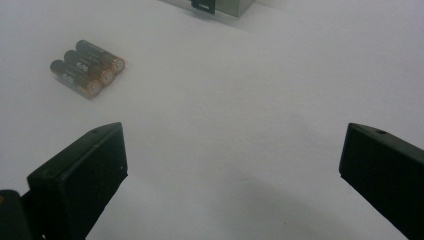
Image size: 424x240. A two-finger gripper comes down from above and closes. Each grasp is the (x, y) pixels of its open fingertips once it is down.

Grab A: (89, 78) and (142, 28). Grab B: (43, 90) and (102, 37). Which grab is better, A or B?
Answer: B

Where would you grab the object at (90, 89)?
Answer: [[59, 102], [117, 43]]

